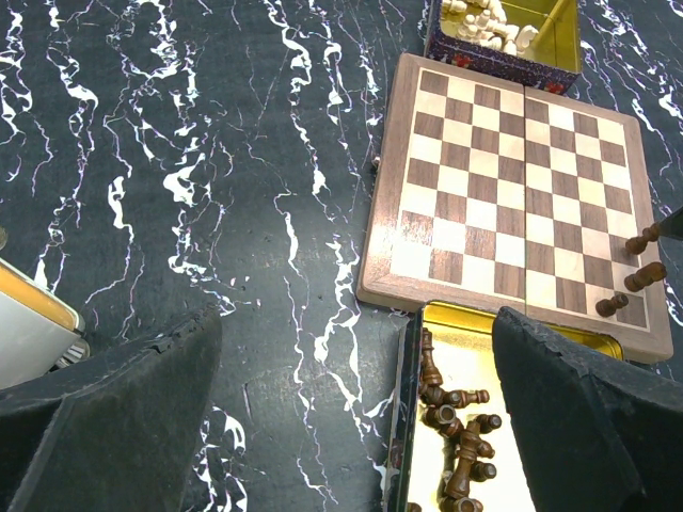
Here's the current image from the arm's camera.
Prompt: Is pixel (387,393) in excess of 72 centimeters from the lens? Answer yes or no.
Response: no

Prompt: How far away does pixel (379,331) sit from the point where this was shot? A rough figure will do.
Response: 39 centimeters, roughly.

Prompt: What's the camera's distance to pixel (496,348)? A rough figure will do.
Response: Somewhere near 14 centimeters.

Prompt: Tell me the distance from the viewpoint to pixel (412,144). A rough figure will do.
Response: Looks like 45 centimeters.

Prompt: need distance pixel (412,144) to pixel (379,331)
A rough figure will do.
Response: It comes to 19 centimeters.

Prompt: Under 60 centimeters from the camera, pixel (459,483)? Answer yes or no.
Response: yes

